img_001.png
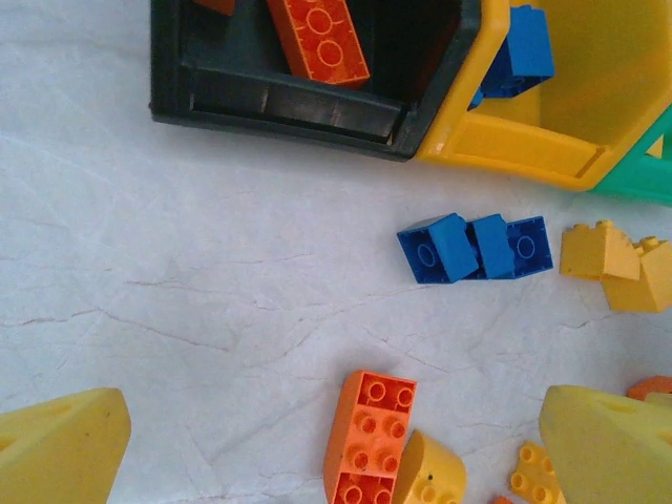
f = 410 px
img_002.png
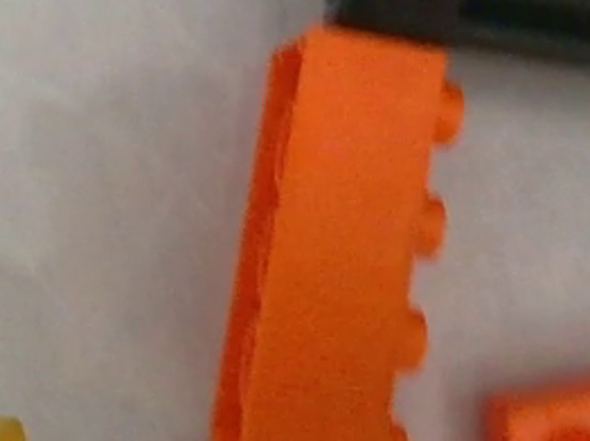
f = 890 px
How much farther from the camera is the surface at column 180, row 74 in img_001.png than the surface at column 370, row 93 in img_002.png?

3.8 centimeters

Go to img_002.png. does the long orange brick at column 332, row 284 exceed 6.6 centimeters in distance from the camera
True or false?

true

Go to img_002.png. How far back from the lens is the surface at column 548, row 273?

15.4 centimeters

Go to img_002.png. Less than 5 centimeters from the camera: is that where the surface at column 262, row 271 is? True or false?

false

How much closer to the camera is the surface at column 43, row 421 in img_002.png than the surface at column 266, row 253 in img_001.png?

6.3 centimeters

